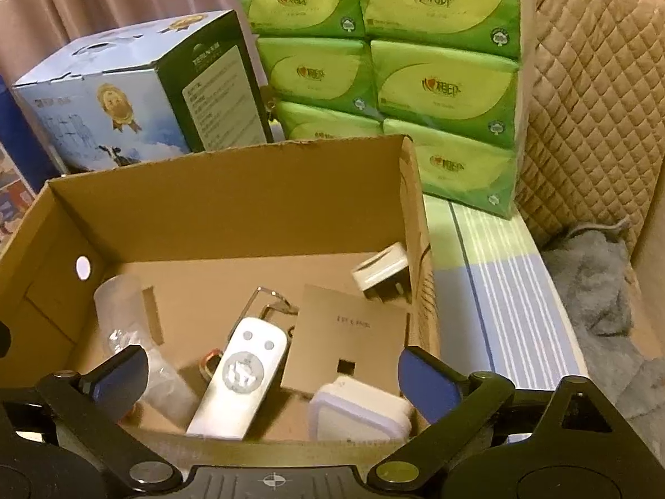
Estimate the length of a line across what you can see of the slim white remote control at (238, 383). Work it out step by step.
Actual size ≈ 3.9 cm
Edges: (214, 372), (264, 396)
Size in the image = sqrt((264 - 214)^2 + (396 - 372)^2) = 55 px
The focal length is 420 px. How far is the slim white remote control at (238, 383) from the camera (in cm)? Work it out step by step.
Distance = focal length * actual size / size in the image = 420 * 3.9 / 55 = 29.8 cm
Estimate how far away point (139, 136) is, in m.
0.374
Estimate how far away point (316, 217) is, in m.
0.349
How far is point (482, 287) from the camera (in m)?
0.326
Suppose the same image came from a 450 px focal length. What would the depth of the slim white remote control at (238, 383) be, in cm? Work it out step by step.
Distance = focal length * actual size / size in the image = 450 * 3.9 / 55 = 31.9 cm
